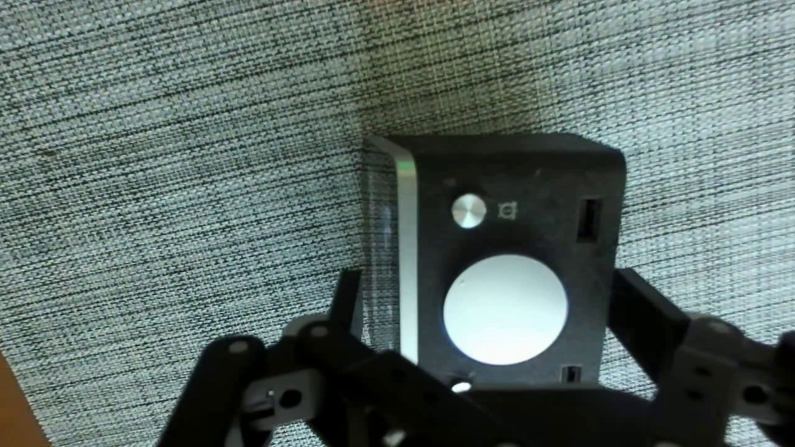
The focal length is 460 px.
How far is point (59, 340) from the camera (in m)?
0.226
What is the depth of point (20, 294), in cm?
21.8
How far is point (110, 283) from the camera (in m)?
0.216
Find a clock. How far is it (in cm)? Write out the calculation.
Pixel: (515, 242)
Opposite edges: (398, 262), (614, 259)
Size in pixels = sqrt((614 - 398)^2 + (262 - 259)^2) = 216 px
True size: about 6.8 cm
Distance from the camera = focal length * true size / size in pixels = 460 * 6.8 / 216 = 14.5 cm
